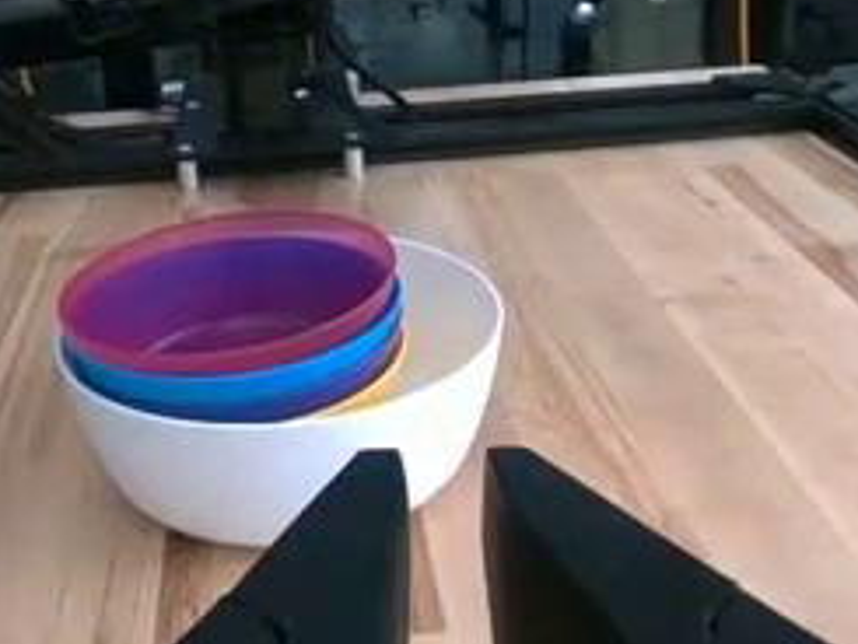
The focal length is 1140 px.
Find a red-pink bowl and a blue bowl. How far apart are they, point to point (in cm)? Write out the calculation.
Red-pink bowl: at (246, 292), depth ~ 44.7 cm
Blue bowl: at (162, 393), depth ~ 34.8 cm
Gap across the image ~ 3.6 cm
Depth gap = 44.7 - 34.8 = 9.9 cm
Distance = sqrt(gap across the image**2 + depth gap**2) = sqrt(3.6**2 + 9.9**2) = 10.5 cm
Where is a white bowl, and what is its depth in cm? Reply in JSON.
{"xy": [225, 481], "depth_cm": 33.2}
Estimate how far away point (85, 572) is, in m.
0.372
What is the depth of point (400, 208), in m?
0.676
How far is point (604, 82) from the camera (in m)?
0.864
